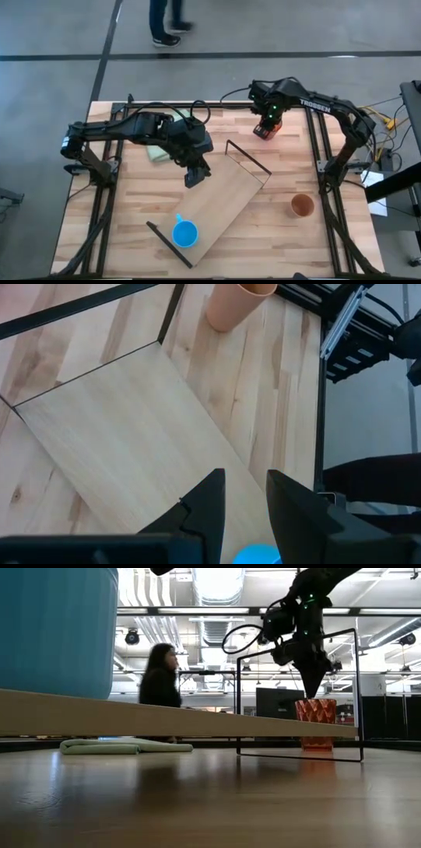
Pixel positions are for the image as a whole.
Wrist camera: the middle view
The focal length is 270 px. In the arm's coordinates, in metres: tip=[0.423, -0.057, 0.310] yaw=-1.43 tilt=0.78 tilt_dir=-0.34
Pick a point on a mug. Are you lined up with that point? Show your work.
Mug: at (257, 563)
Going straight down, the gripper lands at: (146, 509)
Gap right in the picture ≈ 0.122 m
Gap up in the picture ≈ -0.061 m
Picture right, in the arm's axes = (cos(yaw), sin(yaw)) = (cos(-1.43), sin(-1.43)) = (0.140, -0.990)
Picture up, in the arm's axes = (-sin(yaw), cos(yaw)) = (0.990, 0.140)
Move = gap right · picture right + gap up · picture up = 0.122 · (0.140, -0.990) + (-0.061) · (0.990, 0.140) = (-0.043, -0.129) m
Goal = tip + move = (0.423, -0.057) + (-0.043, -0.129) = (0.380, -0.186) m
Length of the move = √((-0.043)² + (-0.129)²) = 0.136 m
Lined up (within 0.02 m)? 0.136 ≥ 0.02, so no
